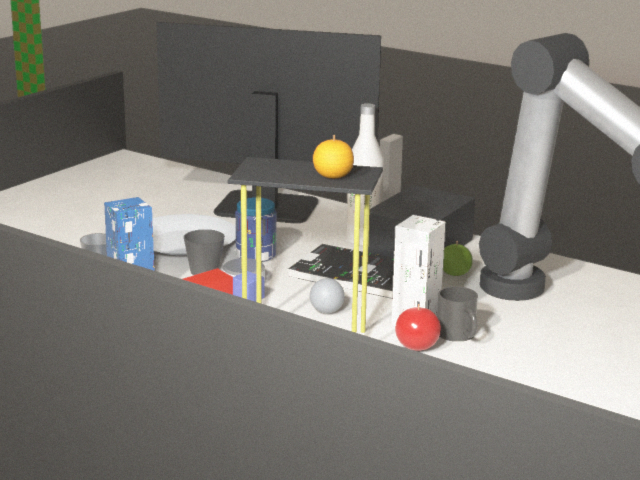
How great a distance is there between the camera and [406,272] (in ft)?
7.310

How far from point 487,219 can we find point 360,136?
211.4 cm

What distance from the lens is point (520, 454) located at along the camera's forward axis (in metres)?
1.512

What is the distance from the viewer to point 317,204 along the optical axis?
2889 millimetres

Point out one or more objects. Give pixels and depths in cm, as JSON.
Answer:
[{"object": "monitor", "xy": [262, 98], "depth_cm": 274.0}, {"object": "box", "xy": [417, 264], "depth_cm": 221.1}]

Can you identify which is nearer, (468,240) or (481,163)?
(468,240)

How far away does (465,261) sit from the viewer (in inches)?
97.41

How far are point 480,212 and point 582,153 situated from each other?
0.953 m

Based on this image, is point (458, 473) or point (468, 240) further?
point (468, 240)

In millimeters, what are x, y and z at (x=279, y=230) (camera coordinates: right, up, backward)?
(-90, 21, -2733)

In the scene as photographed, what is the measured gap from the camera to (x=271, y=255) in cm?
256.2

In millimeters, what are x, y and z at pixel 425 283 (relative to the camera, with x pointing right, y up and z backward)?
(190, -78, -2215)

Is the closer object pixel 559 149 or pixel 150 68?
pixel 559 149

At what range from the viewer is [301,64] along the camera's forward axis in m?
2.720

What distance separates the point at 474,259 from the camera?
2.592 metres

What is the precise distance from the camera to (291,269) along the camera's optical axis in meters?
2.483

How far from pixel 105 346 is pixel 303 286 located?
627mm

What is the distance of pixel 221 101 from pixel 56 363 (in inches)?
38.63
